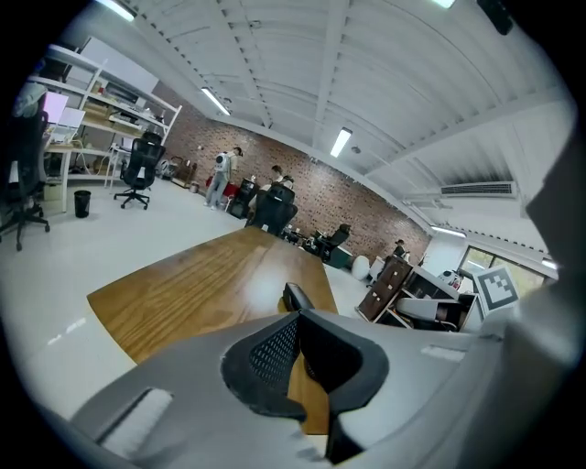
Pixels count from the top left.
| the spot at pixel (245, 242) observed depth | 0.666m |
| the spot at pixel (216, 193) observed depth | 3.004m |
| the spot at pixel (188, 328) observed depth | 0.184m |
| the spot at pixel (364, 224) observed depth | 3.521m |
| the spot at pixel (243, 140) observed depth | 3.371m |
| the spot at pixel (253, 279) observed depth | 0.427m |
